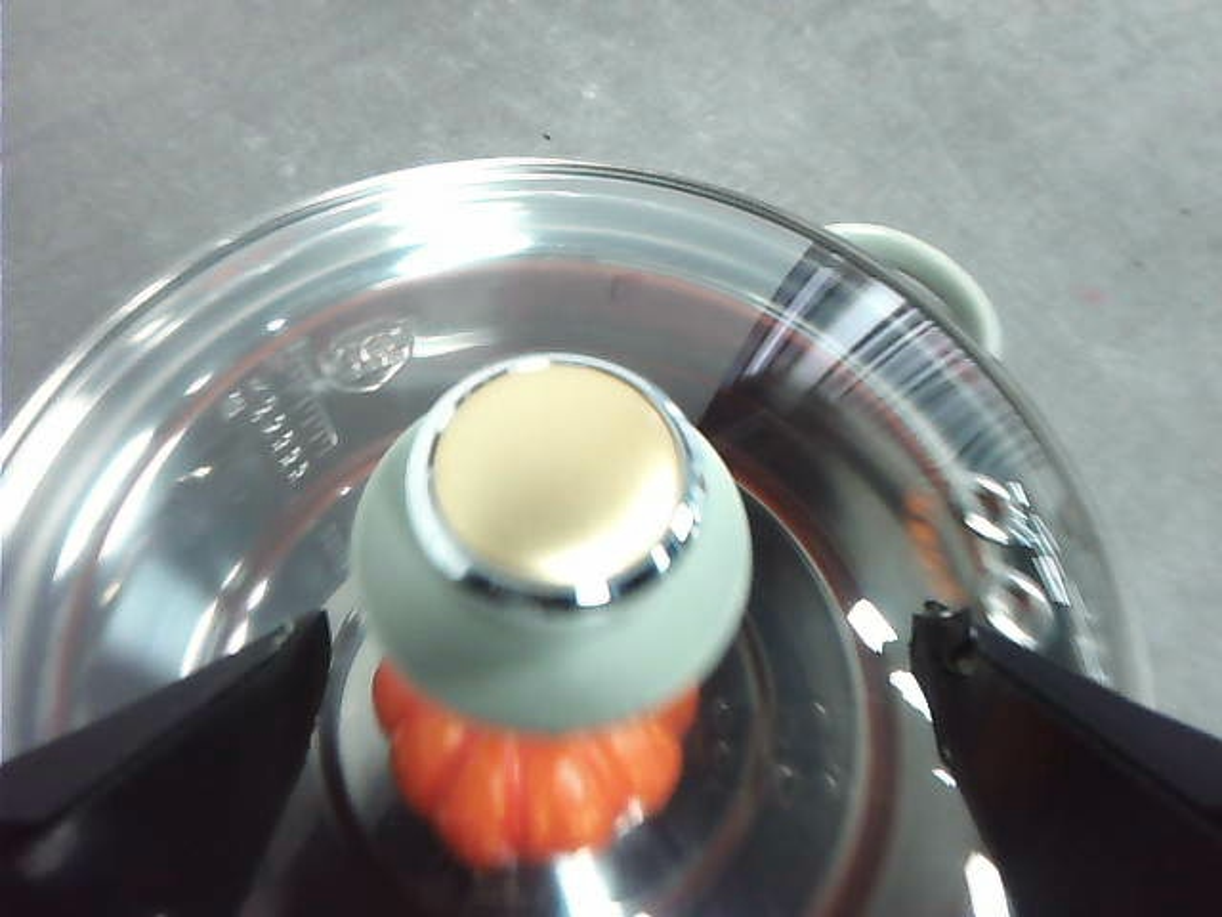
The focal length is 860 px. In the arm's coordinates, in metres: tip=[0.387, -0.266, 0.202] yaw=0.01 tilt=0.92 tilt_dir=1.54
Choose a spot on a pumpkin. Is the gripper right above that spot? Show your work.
Pumpkin: pixel (527, 786)
Where the gripper would land: (619, 667)
Gap right in the picture ≈ -0.018 m
Gap up in the picture ≈ -0.005 m
Picture right, in the arm's axes = (cos(yaw), sin(yaw)) = (cos(0.01), sin(0.01)) = (1.000, 0.010)
Picture up, in the arm's axes = (-sin(yaw), cos(yaw)) = (-0.010, 1.000)
Move = gap right × picture right + gap up × picture up = -0.018 × (1.000, 0.010) + (-0.005) × (-0.010, 1.000) = (-0.018, -0.005) m
Target = tip + move = (0.387, -0.266) + (-0.018, -0.005) = (0.369, -0.271) m
Length of the move = √((-0.018)² + (-0.005)²) = 0.019 m
Lined up (within 0.02 m)? 0.019 < 0.02, so yes
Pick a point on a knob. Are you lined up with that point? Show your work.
Knob: pixel (552, 518)
Where the gripper would land: (619, 667)
Gap right in the picture ≈ -0.012 m
Gap up in the picture ≈ 0.016 m
Picture right, in the arm's axes = (cos(yaw), sin(yaw)) = (cos(0.01), sin(0.01)) = (1.000, 0.010)
Picture up, in the arm's axes = (-sin(yaw), cos(yaw)) = (-0.010, 1.000)
Move = gap right × picture right + gap up × picture up = -0.012 × (1.000, 0.010) + 0.016 × (-0.010, 1.000) = (-0.012, 0.016) m
Target = tip + move = (0.387, -0.266) + (-0.012, 0.016) = (0.375, -0.250) m
Length of the move = √((-0.012)² + 0.016²) = 0.02000 m
Lined up (within 0.02 m)? 0.02000 ≥ 0.02, so no
